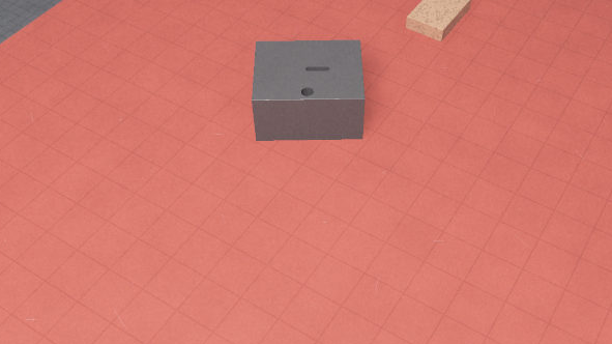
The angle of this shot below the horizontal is 49 deg.
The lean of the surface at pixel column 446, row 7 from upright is 90 deg.
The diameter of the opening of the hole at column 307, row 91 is 1.6 cm.
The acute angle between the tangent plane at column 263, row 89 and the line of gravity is 90 deg.
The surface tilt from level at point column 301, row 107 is 90 deg.
